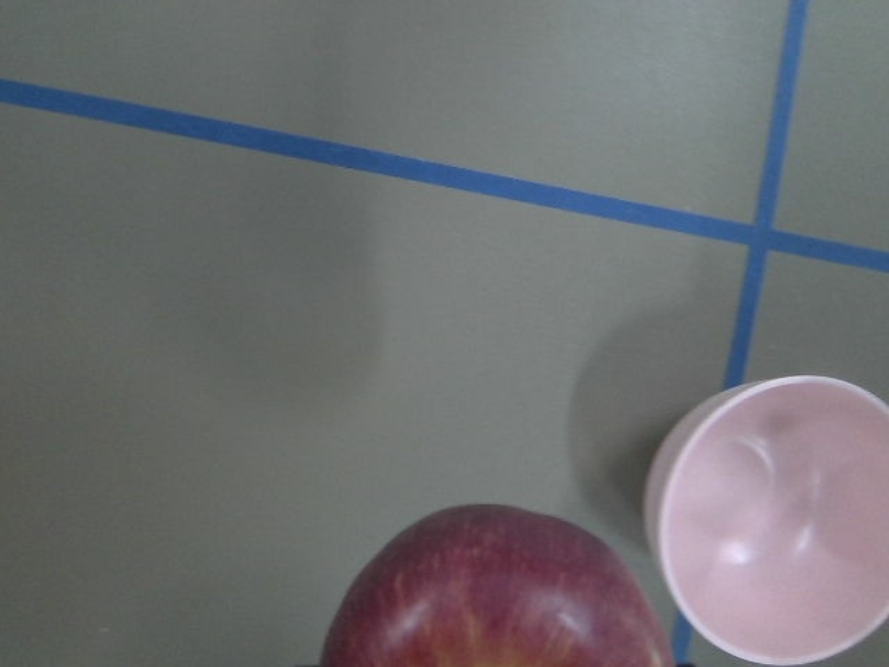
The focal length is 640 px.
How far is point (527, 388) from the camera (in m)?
0.31
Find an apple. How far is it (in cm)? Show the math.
Pixel: (497, 592)
Edge pixels: (352, 585), (636, 585)
Size in the image = 636 − 352 = 284 px
Actual size ≈ 6.2 cm
Distance = focal length × actual size ÷ size in the image = 640 × 6.2 ÷ 284 = 14.0 cm
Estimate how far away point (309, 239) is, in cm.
29.8
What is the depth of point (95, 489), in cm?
29.2
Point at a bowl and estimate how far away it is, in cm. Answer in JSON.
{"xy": [779, 521], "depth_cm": 31.0}
